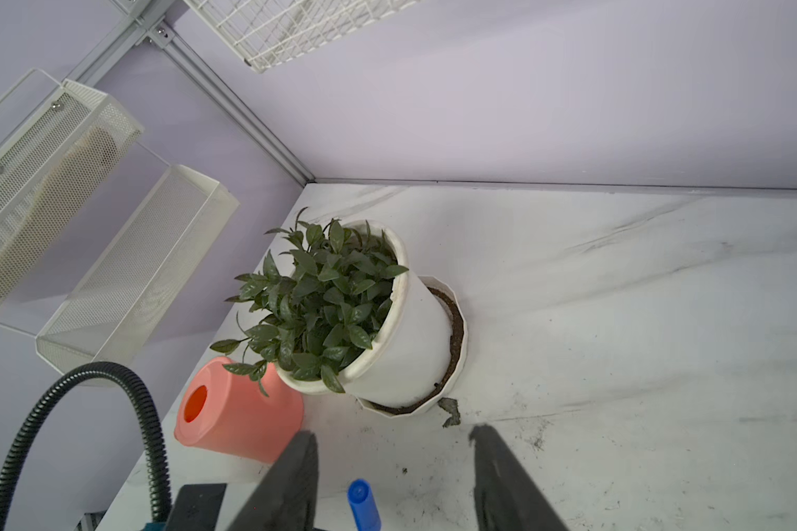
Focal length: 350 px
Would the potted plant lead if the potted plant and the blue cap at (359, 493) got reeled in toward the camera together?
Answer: no
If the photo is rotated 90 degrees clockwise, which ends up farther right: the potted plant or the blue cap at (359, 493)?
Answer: the potted plant
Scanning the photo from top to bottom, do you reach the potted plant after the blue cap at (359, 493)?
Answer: no
